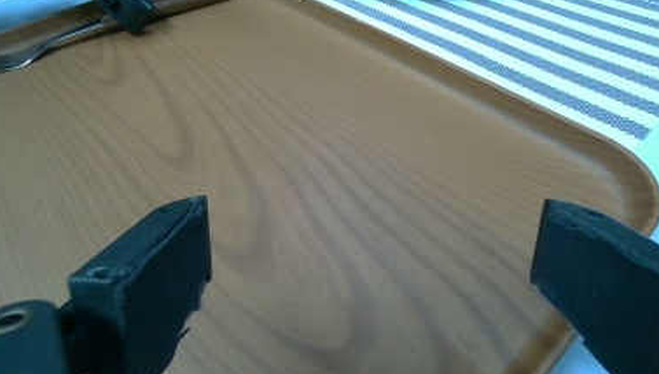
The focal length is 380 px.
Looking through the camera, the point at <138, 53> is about 0.266 m away.
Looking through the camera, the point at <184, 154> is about 0.196 m away.
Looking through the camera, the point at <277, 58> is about 0.248 m away.
